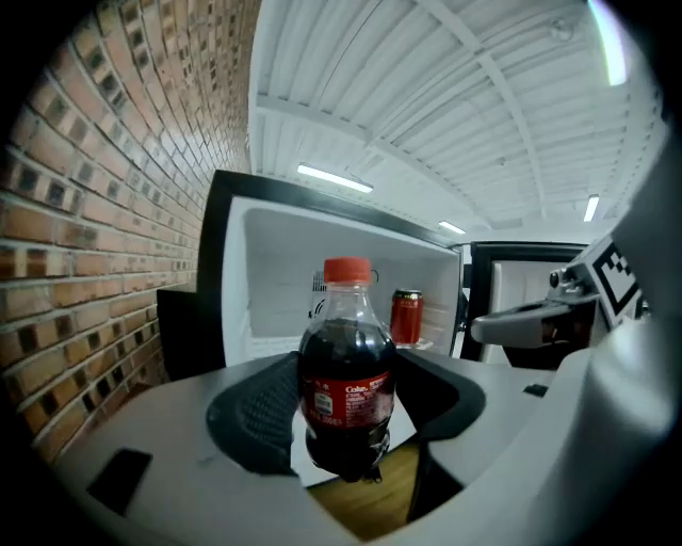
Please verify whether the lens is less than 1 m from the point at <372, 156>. No
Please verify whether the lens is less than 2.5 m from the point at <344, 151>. Yes
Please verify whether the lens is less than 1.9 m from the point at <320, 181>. No
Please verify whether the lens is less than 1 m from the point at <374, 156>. No
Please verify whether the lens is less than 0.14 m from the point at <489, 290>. No
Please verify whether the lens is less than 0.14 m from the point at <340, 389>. Yes
